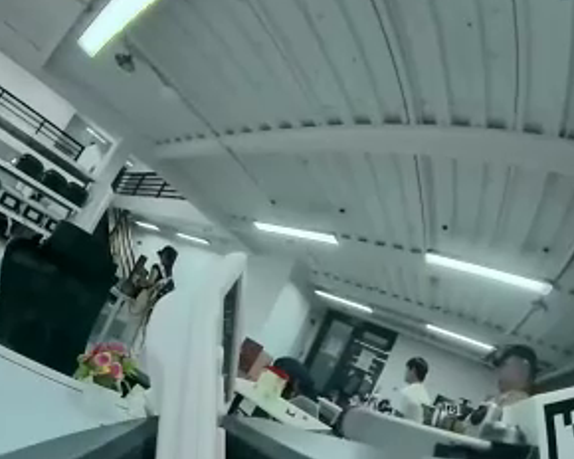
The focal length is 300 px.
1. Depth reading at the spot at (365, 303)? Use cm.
About 542 cm
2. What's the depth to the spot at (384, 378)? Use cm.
About 518 cm
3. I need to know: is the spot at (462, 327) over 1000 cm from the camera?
No
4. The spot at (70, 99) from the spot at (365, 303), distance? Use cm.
About 550 cm
